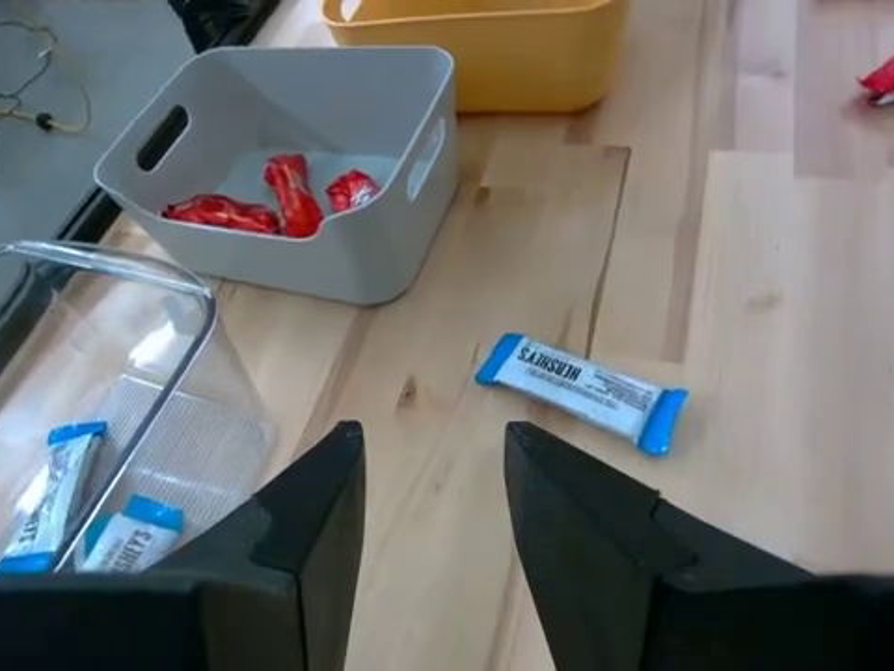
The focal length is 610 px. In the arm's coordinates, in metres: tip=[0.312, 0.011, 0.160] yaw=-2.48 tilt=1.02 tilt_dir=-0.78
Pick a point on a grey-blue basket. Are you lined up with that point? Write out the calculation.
Grey-blue basket: at (358, 123)
Spot straight below the gripper: (495, 642)
Gap right in the picture ~ -0.054 m
Gap up in the picture ~ 0.315 m
Picture right, in the arm's axes = (cos(yaw), sin(yaw)) = (cos(-2.48), sin(-2.48)) = (-0.789, -0.614)
Picture up, in the arm's axes = (-sin(yaw), cos(yaw)) = (0.614, -0.789)
Move = gap right * picture right + gap up * picture up = -0.054 * (-0.789, -0.614) + 0.315 * (0.614, -0.789) = (0.236, -0.215) m
New position = tip + move = (0.312, 0.011) + (0.236, -0.215) = (0.548, -0.204) m
Length of the move = sqrt(0.236**2 + (-0.215)**2) = 0.319 m
Lined up (within 0.02 m)? 0.319 >= 0.02, so no
